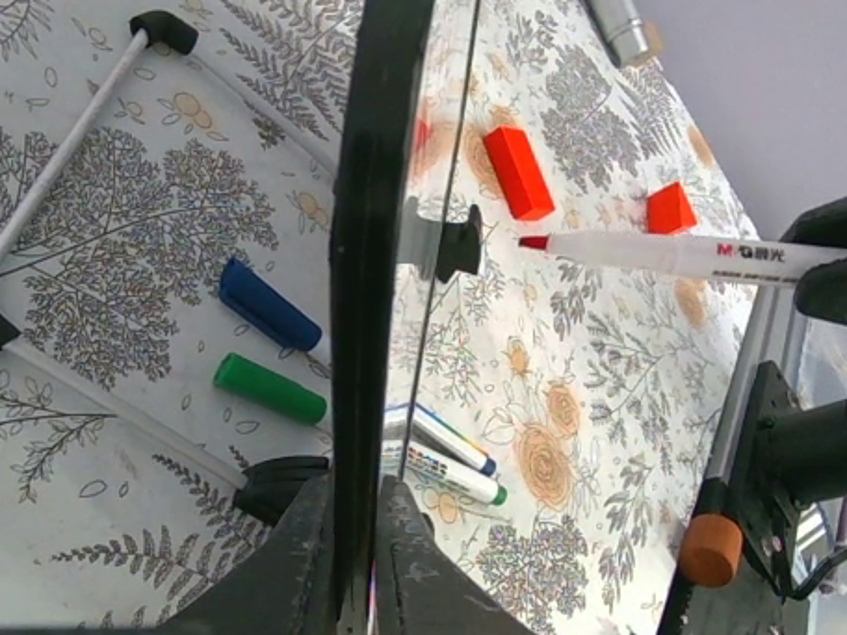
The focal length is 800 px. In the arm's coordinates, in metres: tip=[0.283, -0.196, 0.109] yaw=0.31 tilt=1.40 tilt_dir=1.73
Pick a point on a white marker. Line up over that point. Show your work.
White marker: at (444, 437)
Going straight down, the gripper lands at: (114, 594)
Error right in the picture ≈ 0.125 m
Error up in the picture ≈ 0.081 m
Picture right, in the arm's axes = (cos(yaw), sin(yaw)) = (cos(0.31), sin(0.31)) = (0.952, 0.305)
Picture up, in the arm's axes = (-sin(yaw), cos(yaw)) = (-0.305, 0.952)
Move = error right * picture right + error up * picture up = 0.125 * (0.952, 0.305) + 0.081 * (-0.305, 0.952) = (0.094, 0.115) m
Target = tip + move = (0.283, -0.196) + (0.094, 0.115) = (0.377, -0.081) m
Length of the move = sqrt(0.094^2 + 0.115^2) = 0.149 m
Lined up before moving (within 0.02 m)? 0.149 >= 0.02, so no
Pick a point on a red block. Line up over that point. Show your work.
Red block: at (521, 181)
Going straight down, the gripper lands at: (114, 594)
Error right in the picture ≈ 0.190 m
Error up in the picture ≈ 0.250 m
Picture right, in the arm's axes = (cos(yaw), sin(yaw)) = (cos(0.31), sin(0.31)) = (0.952, 0.305)
Picture up, in the arm's axes = (-sin(yaw), cos(yaw)) = (-0.305, 0.952)
Move = error right * picture right + error up * picture up = 0.190 * (0.952, 0.305) + 0.250 * (-0.305, 0.952) = (0.105, 0.296) m
Target = tip + move = (0.283, -0.196) + (0.105, 0.296) = (0.388, 0.100) m
Length of the move = sqrt(0.105^2 + 0.296^2) = 0.314 m
Lined up before moving (within 0.02 m)? 0.314 >= 0.02, so no
